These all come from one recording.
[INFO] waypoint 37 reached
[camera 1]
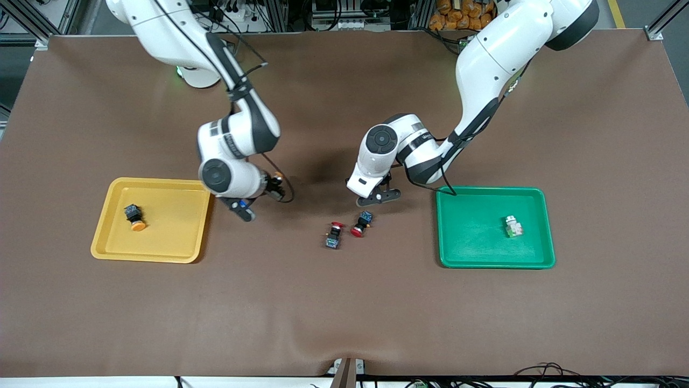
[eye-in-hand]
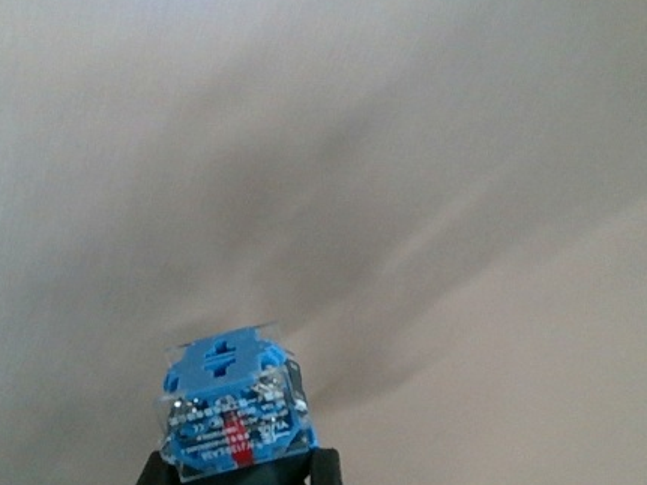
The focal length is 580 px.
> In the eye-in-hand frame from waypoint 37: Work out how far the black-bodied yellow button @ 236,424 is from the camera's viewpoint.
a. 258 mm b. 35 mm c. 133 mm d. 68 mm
c. 133 mm
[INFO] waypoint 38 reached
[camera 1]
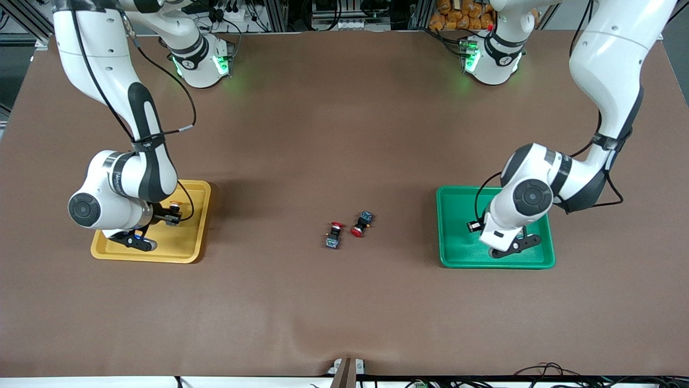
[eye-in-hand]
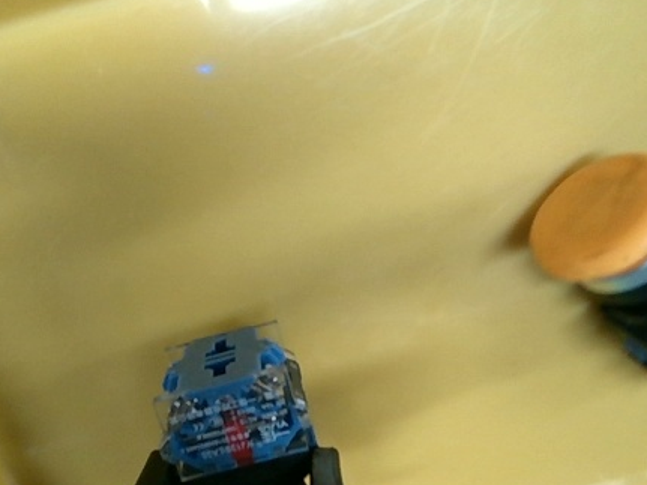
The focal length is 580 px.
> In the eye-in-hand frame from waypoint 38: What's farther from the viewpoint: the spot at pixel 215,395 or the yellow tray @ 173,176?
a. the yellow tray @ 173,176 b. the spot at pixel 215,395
a. the yellow tray @ 173,176
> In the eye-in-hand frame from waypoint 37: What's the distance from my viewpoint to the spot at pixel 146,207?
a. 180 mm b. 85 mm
a. 180 mm
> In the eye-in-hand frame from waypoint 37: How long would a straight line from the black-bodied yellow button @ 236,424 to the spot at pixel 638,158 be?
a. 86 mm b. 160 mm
b. 160 mm
